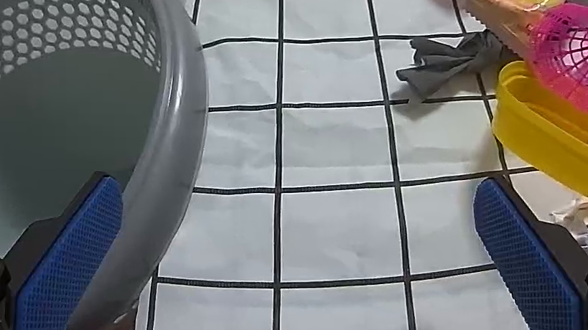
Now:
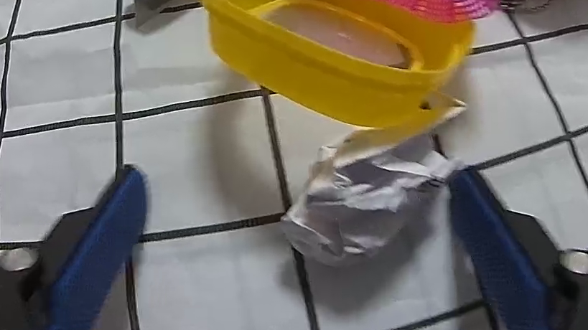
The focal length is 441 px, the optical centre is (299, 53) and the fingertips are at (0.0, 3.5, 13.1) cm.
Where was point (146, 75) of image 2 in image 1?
[419, 152]
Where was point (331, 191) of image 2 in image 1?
[583, 239]
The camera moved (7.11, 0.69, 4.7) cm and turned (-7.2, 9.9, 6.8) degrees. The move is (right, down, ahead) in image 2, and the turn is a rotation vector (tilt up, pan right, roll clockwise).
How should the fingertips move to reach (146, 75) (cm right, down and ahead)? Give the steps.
In image 1: (419, 152)
Lens distortion: small
Corrected for the turn = (419, 152) rotated by (7.2, -9.9, -6.8) degrees = (346, 83)
Parallax in x = 346 − 146 = 200 px
Pixels from centre = 346 − 299 = 47 px
Depth = (focal length × move right − pixels from centre × move ahead) ÷ parallax = (441 × 7.11 − 47 × 4.7) ÷ 200 = (3135.51 − 220.9) ÷ 200 = 2914.61 ÷ 200 = 14.6 cm
Right of the camera ≈ -5.3 cm
Down from the camera ≈ 0.8 cm
From the fingertips = (right, down, depth) − fingertips = (-5.3, 0.8, 14.6) − (0.0, 3.5, 13.1) = (-5.3, -2.7, 1.5) cm
Would the fingertips close on that exact spot? no
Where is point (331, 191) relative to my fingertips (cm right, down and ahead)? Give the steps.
In image 1: (583, 239)
Lens distortion: too large to triangulate
Estimated depth ≈ 8.8 cm
Right of the camera = (x − centre x) × depth ÷ focal length = (331 − 299) × 8.8 ÷ 441 = 0.6 cm
Down from the camera = (y − centre y) × depth ÷ focal length = (191 − 53) × 8.8 ÷ 441 = 2.8 cm
From the fingertips = (right, down, depth) − fingertips = (0.6, 2.8, 8.8) − (0.0, 3.5, 13.1) = (0.6, -0.7, -4.3) cm
Would the fingertips close on that exact spot? maybe
